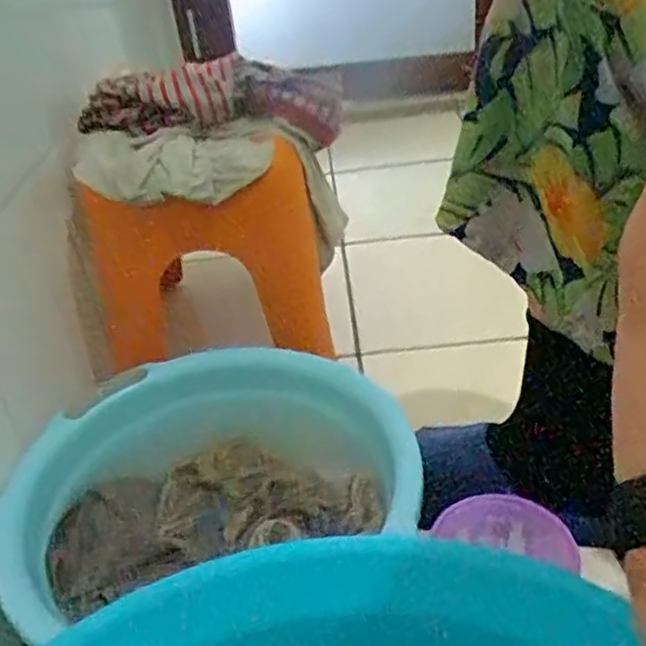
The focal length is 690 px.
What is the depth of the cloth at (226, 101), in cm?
69.4
